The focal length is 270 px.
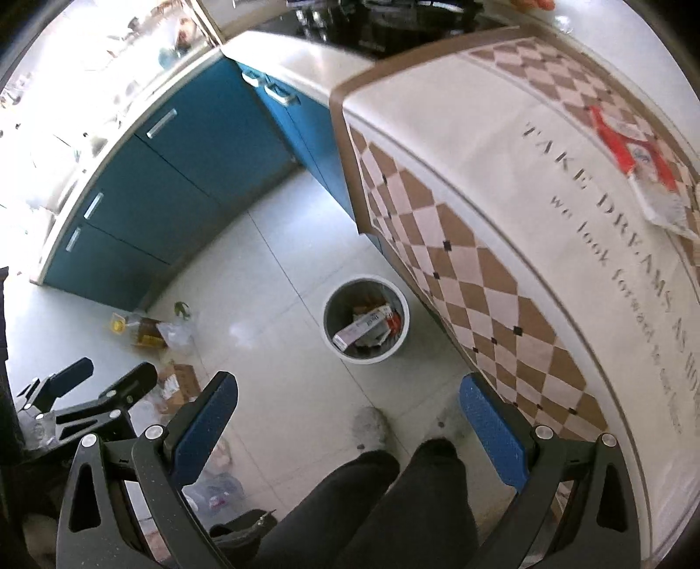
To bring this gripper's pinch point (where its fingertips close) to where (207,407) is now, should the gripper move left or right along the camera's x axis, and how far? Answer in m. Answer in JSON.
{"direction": "left", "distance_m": 0.053}

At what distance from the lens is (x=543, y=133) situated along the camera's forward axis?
0.203 m

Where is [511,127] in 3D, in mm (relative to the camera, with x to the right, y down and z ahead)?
(177, -183, 213)

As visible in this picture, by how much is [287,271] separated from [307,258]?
10.3 cm

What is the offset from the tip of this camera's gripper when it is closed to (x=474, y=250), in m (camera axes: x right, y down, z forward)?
(0.120, -0.079, 0.112)

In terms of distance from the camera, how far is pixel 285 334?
1.048 metres

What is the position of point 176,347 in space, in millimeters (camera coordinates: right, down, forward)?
(-783, 241, 1001)

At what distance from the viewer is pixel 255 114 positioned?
821mm

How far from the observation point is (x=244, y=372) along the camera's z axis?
3.438 ft

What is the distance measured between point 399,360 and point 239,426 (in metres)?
0.749

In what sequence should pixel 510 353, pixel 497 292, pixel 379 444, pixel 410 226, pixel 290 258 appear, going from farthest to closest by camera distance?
pixel 290 258, pixel 379 444, pixel 410 226, pixel 510 353, pixel 497 292

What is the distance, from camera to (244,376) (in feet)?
3.423

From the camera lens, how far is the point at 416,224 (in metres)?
0.322

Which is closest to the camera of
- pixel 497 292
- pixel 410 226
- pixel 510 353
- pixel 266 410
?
pixel 497 292

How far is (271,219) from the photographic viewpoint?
3.947 feet

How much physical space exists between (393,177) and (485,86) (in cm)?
18.7

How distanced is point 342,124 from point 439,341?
80.1cm

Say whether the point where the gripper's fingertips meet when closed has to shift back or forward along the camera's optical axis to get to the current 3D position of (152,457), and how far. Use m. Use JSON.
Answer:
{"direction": "back", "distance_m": 0.080}

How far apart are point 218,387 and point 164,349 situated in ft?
4.833

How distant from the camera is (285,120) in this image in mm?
696

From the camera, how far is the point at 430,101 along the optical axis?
0.241 metres

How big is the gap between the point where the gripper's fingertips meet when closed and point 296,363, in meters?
0.936

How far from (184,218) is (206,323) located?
50.8 centimetres

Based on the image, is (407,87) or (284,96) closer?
(407,87)

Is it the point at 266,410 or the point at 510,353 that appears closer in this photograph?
the point at 510,353

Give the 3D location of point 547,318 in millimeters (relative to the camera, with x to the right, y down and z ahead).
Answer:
(172, 22, 188)
